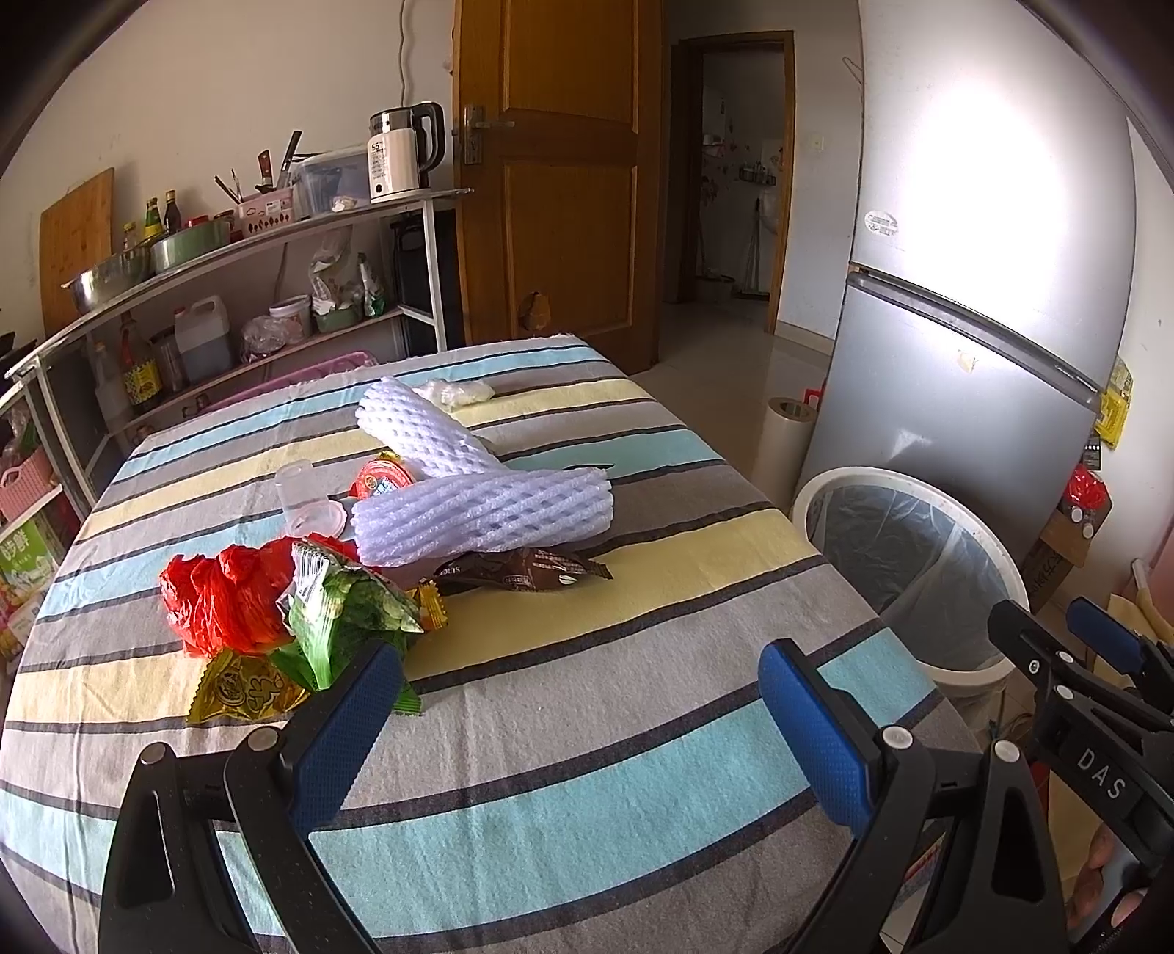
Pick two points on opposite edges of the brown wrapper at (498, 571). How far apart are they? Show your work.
Actual size ≈ 8.1 cm
Edge pixels: (434, 573), (606, 568)
Apparent size = √((606 − 434)² + (573 − 568)²) = 172 px
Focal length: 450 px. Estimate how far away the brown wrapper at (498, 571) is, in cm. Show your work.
Depth = focal length × actual size / apparent size = 450 × 8.1 / 172 = 21.2 cm
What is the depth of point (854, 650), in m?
0.18
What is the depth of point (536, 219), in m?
1.10
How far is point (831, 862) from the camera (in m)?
0.10
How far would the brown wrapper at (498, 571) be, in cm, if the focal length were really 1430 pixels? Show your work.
Depth = focal length × actual size / apparent size = 1430 × 8.1 / 172 = 67.3 cm
